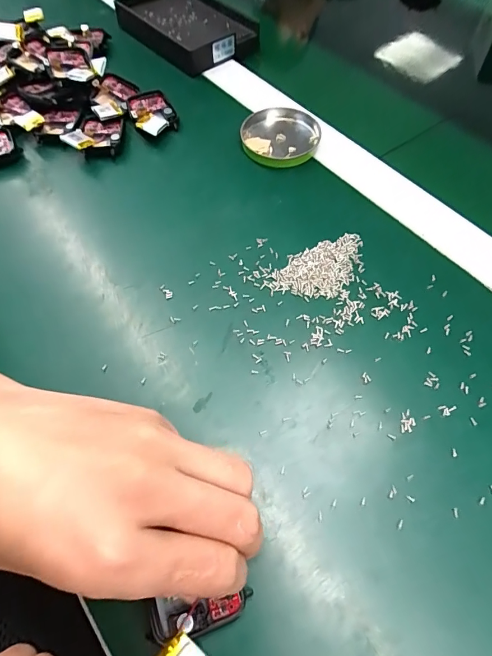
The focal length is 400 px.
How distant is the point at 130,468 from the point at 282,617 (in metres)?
0.12

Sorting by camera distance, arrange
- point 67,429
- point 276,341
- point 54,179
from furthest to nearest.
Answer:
point 54,179 → point 276,341 → point 67,429

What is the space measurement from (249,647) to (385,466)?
0.11 meters

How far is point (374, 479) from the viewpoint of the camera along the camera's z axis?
0.21 metres

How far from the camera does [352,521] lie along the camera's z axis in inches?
7.98

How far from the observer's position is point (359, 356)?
0.803 ft

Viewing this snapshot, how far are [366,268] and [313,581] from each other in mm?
190

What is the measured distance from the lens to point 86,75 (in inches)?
13.11

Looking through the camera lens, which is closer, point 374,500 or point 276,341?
point 374,500

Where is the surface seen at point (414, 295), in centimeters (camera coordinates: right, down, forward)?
(11.2, -2.1, 26.5)

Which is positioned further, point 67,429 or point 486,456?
point 486,456

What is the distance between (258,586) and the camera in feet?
0.63

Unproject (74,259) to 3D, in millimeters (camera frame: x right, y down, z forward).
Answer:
(-150, -60, 350)

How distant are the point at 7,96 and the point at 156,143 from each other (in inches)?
5.43

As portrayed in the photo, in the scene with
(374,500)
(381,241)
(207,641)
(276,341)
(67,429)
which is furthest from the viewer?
(381,241)

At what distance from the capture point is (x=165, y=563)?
0.13 metres

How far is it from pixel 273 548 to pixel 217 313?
0.455 ft

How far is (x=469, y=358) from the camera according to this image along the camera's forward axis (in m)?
0.24

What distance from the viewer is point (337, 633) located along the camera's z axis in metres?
0.18

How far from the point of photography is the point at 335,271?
0.28 metres

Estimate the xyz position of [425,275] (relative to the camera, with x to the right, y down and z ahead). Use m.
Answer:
(0.123, -0.036, 0.273)

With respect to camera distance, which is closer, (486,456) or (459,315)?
(486,456)

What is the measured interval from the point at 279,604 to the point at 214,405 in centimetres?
10.1
